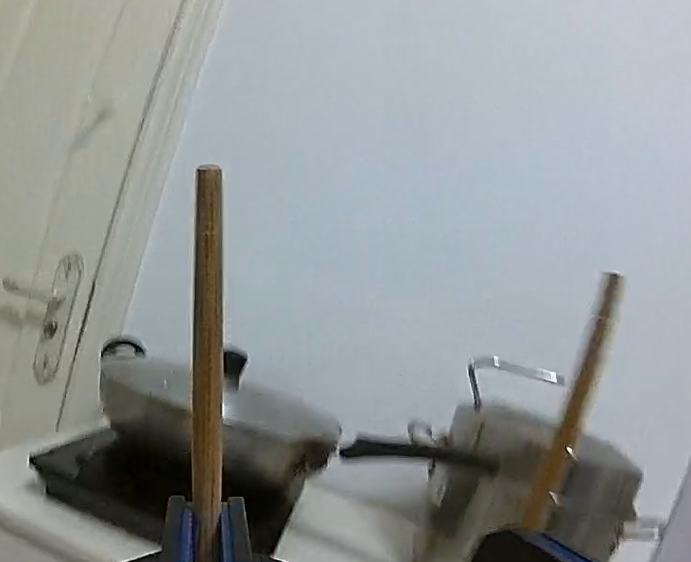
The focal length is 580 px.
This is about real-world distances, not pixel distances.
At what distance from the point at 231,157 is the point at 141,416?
547 mm

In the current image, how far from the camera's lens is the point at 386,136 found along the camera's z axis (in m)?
1.003

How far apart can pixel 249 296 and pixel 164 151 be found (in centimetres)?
30.5

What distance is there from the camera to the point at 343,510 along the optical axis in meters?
0.858

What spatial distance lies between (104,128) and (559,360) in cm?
91.6

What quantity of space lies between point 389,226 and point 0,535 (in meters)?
0.747

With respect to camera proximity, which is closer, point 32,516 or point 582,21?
point 32,516

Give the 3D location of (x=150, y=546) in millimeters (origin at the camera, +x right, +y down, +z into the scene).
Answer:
(-190, 267, 524)

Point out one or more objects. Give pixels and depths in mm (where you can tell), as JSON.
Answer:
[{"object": "white door", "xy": [12, 213], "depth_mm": 1015}, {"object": "wooden chopstick", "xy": [210, 353]}]

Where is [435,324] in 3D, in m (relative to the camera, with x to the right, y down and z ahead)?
(0.151, 0.068, 0.973)

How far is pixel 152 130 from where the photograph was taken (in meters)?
1.007

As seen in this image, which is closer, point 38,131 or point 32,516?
point 32,516

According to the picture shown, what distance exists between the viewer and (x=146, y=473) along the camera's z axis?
24.56 inches

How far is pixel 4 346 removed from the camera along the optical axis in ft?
3.259

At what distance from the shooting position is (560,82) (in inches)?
39.54

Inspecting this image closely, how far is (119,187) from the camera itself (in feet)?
3.290

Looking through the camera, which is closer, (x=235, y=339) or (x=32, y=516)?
(x=32, y=516)

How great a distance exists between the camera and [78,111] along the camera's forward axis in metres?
1.025
